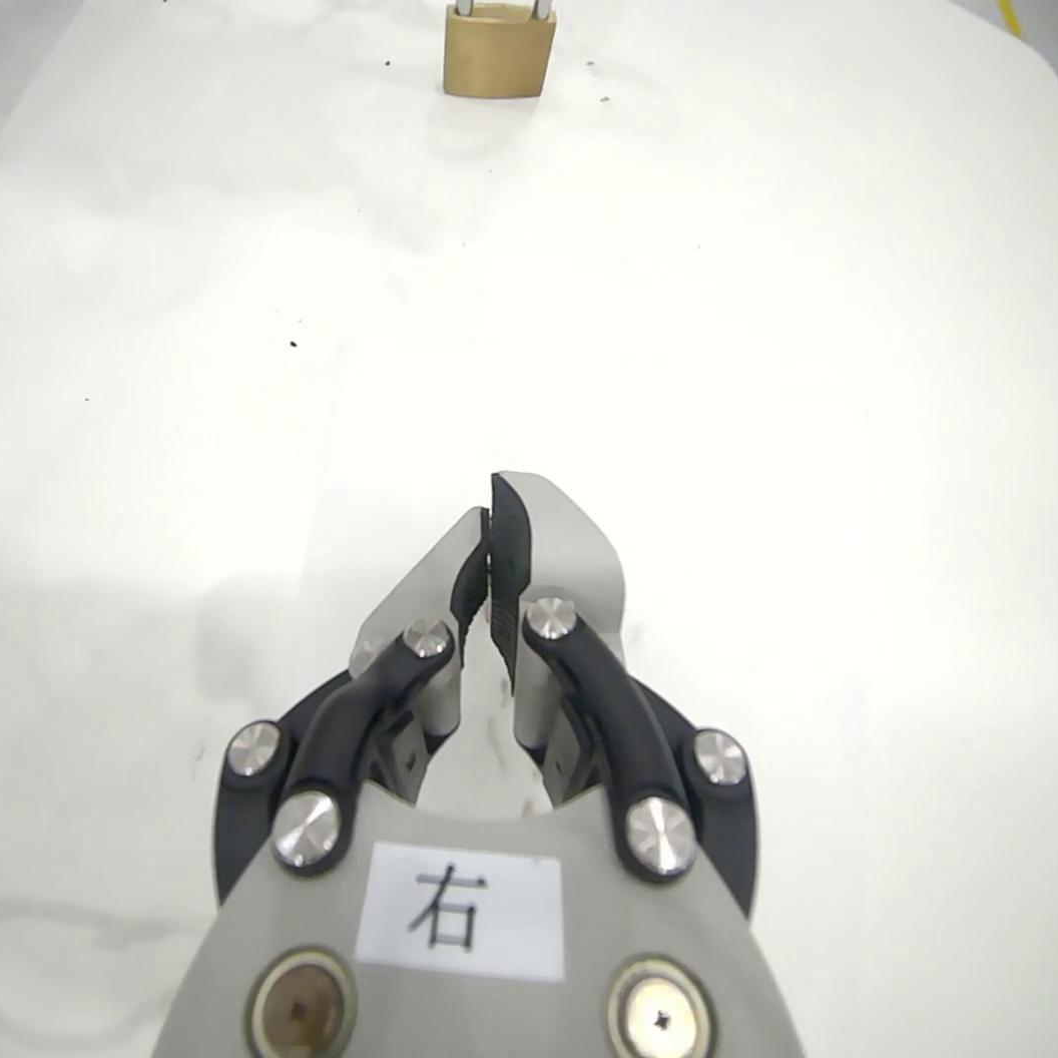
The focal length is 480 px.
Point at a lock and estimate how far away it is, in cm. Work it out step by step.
Location: (502, 53)
Endpoints: (444, 49), (550, 49)
Size in the image = 550 - 444 = 106 px
Actual size ≈ 4.4 cm
Depth = focal length * actual size / size in the image = 480 * 4.4 / 106 = 19.9 cm
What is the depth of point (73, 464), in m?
0.157
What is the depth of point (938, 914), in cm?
14.7
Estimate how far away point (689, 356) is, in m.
0.183
